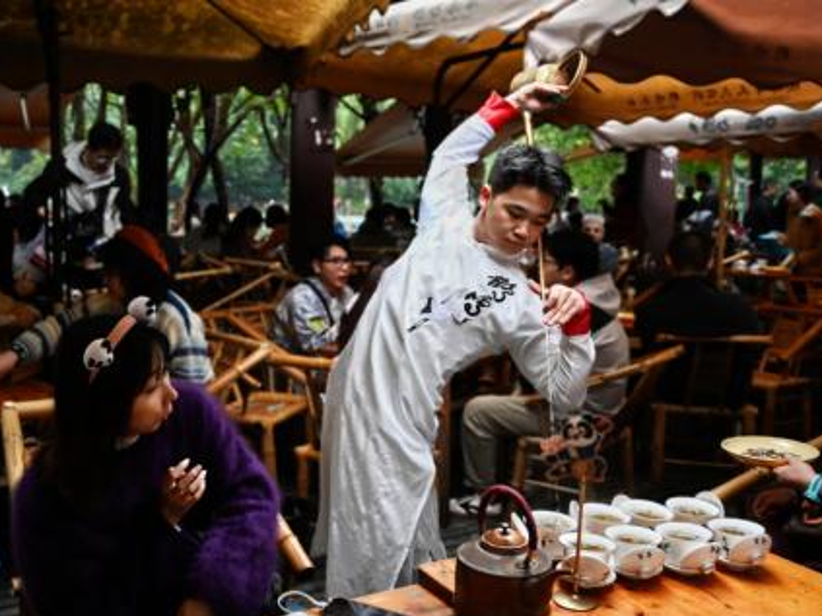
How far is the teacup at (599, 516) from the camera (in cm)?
264.3
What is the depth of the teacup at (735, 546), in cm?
249.2
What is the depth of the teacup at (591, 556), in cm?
235.4
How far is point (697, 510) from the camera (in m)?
2.74
